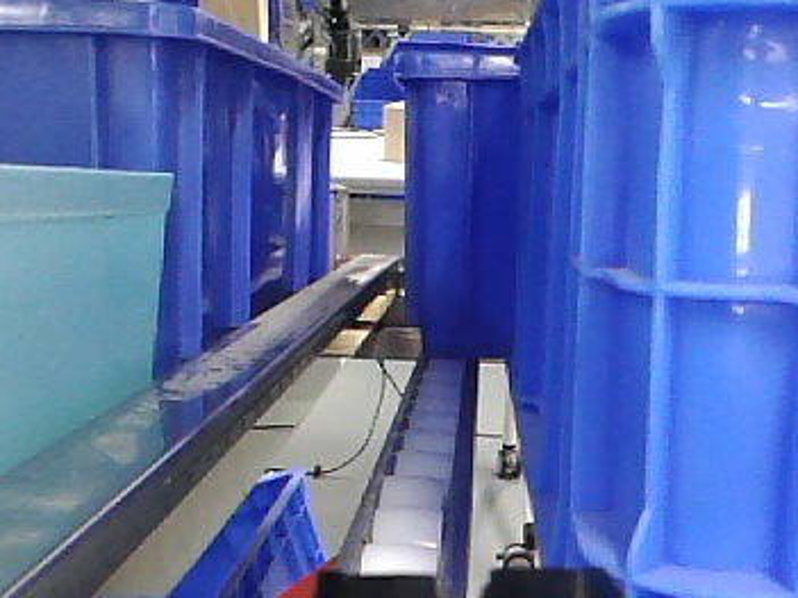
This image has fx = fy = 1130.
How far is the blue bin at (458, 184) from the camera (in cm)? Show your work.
Physical span: about 17.0 cm
Opposite edges: (458, 44), (458, 355)
Apparent span = 355 - 44 = 311 px
Depth = focal length * physical span / apparent span = 1130 * 17.0 / 311 = 61.8 cm
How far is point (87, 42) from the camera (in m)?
0.45
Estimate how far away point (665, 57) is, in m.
0.19
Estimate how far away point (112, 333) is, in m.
0.40
